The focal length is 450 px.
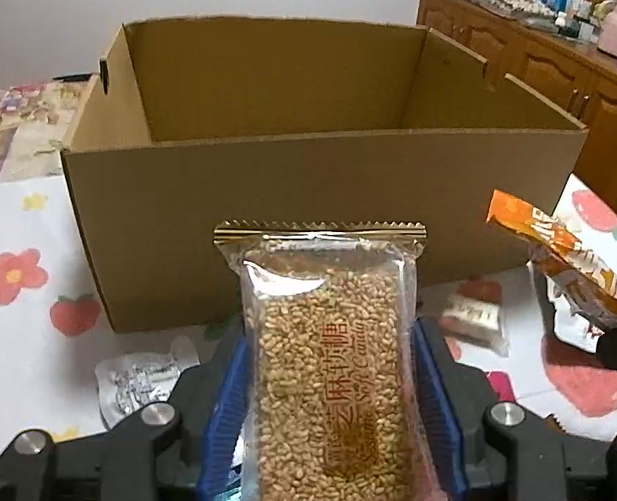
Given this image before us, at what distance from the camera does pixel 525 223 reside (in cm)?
15.4

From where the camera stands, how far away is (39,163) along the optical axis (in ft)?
2.647

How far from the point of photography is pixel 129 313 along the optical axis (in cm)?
23.3

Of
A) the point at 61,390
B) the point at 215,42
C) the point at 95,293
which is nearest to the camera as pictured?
the point at 61,390

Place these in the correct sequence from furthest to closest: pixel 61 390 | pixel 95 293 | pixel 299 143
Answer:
pixel 95 293 > pixel 61 390 > pixel 299 143

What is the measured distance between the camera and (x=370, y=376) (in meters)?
0.112

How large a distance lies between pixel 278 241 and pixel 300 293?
1.7 centimetres

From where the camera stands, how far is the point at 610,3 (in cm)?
119.1

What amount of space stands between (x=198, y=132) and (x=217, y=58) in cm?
7.5

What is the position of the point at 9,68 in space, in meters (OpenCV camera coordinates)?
(-1.411, -0.804, 1.593)

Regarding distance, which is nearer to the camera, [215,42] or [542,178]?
[542,178]

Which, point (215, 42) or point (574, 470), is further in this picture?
point (215, 42)

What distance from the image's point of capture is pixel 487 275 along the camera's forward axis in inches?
12.16

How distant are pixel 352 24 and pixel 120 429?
39.8 centimetres

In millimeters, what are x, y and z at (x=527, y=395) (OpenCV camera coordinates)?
(128, 89, 231)

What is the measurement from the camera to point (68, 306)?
251mm

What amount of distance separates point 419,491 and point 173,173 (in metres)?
0.150

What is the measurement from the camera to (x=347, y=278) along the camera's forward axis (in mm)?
124

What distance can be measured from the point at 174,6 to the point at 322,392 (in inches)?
80.56

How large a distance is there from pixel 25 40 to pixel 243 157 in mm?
2059

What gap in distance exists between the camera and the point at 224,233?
13.1cm

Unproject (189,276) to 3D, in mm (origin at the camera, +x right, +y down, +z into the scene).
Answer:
(-61, 14, 225)
